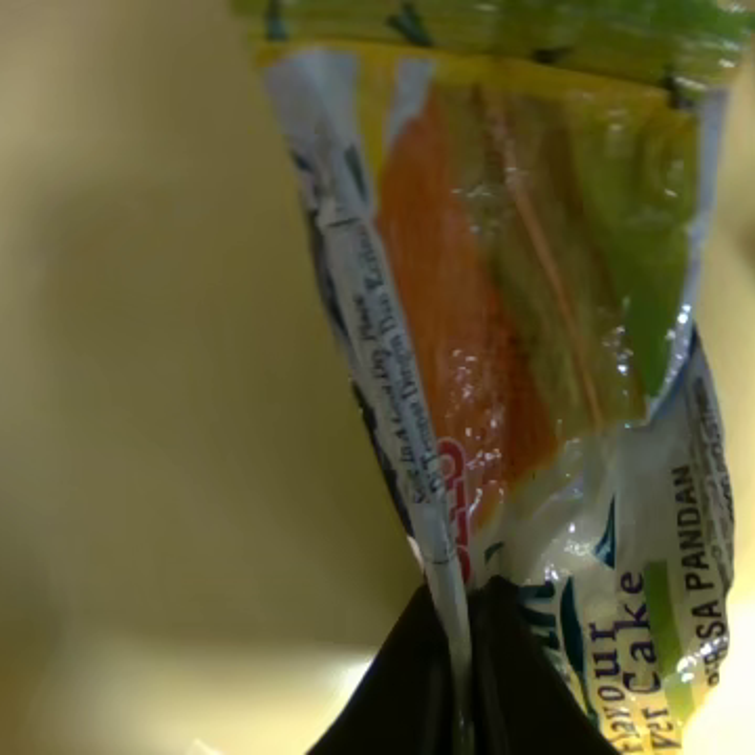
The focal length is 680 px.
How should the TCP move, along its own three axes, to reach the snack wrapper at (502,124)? right 0.6 centimeters, up 6.4 centimeters, forward 1.4 centimeters
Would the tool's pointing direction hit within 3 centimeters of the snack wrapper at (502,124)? no
